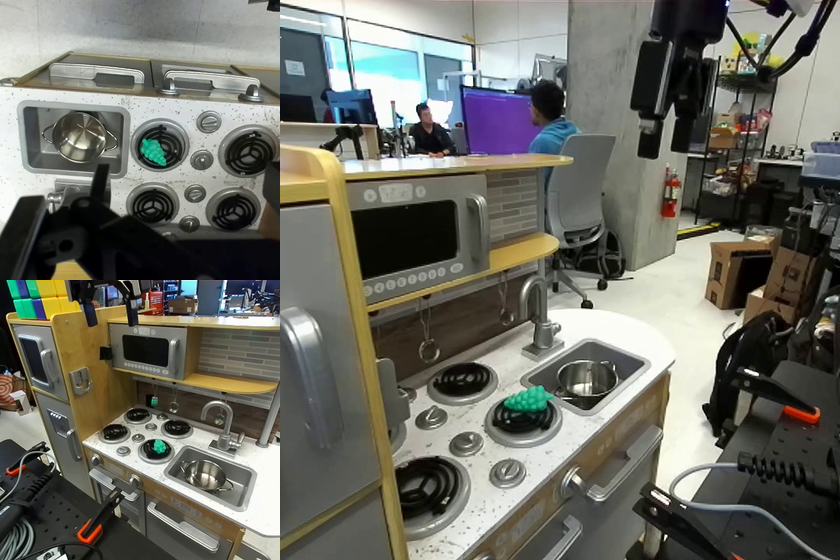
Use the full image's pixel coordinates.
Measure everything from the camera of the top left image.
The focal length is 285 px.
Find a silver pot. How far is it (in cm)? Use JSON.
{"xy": [79, 137], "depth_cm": 69.9}
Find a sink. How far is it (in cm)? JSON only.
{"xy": [31, 134], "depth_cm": 67.6}
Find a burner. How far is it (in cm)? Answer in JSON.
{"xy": [176, 145], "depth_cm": 63.2}
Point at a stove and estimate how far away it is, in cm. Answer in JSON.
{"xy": [199, 176], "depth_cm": 67.4}
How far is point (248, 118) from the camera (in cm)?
61.6
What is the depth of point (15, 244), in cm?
9.0
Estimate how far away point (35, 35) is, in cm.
110.6
